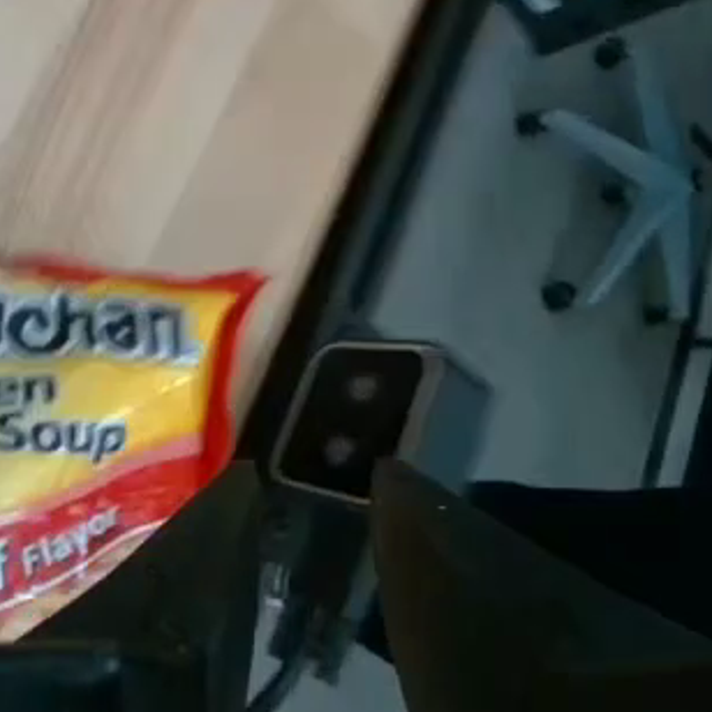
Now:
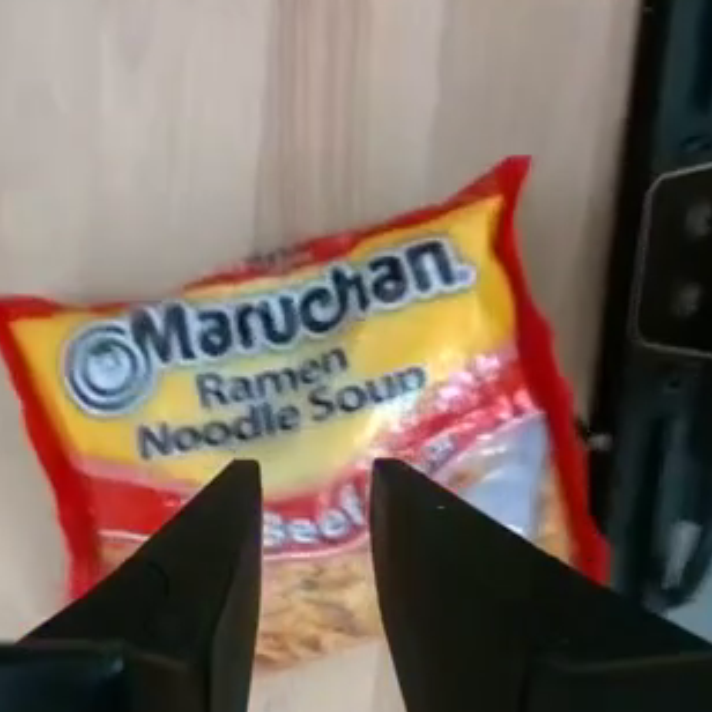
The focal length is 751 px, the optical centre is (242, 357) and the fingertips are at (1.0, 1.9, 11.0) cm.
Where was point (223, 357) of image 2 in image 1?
out of view
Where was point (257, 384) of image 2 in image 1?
out of view
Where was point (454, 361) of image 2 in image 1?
[156, 434]
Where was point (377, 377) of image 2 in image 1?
[79, 424]
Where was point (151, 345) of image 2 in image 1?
out of view
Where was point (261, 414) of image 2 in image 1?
out of view
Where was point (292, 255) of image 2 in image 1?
[16, 262]
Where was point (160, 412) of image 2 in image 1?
out of view
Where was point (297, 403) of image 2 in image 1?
out of view
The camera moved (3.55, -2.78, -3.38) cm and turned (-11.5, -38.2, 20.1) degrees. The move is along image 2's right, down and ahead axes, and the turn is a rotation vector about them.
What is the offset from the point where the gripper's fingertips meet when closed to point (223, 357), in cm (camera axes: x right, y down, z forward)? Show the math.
Same point in image 1: out of view, so can't triangulate
Depth by eye ≈ 17.9 cm
Right of the camera = (x − centre x) × depth ÷ focal length = (223 − 242) × 17.9 ÷ 751 = -0.5 cm
Down from the camera = (y − centre y) × depth ÷ focal length = (357 − 357) × 17.9 ÷ 751 = 0.0 cm
Offset = (right, down, depth) − fingertips = (-0.5, 0.0, 17.9) − (1.0, 1.9, 11.0) = (-1.5, -1.9, 6.9) cm
Would closing now pinch that exact spot? no
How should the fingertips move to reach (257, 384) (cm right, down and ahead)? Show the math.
Same point in image 1: out of view, so can't triangulate
Depth by eye ≈ 17.7 cm
Right of the camera = (x − centre x) × depth ÷ focal length = (257 − 242) × 17.7 ÷ 751 = 0.4 cm
Down from the camera = (y − centre y) × depth ÷ focal length = (384 − 357) × 17.7 ÷ 751 = 0.6 cm
Offset = (right, down, depth) − fingertips = (0.4, 0.6, 17.7) − (1.0, 1.9, 11.0) = (-0.6, -1.3, 6.7) cm
Would closing now pinch that exact spot? no
